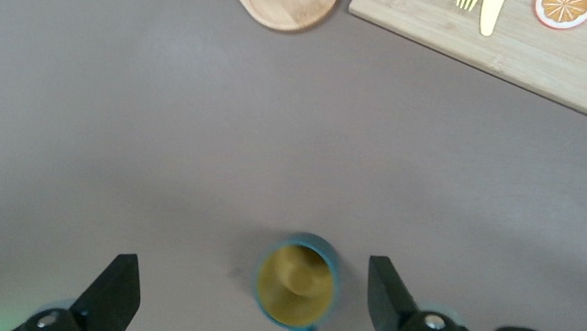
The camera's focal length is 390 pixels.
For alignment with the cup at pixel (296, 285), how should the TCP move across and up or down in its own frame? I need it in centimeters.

Shift 3.2 cm right and 14.6 cm down.

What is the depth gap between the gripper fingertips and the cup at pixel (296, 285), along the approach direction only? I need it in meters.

0.286 m in the pointing direction.

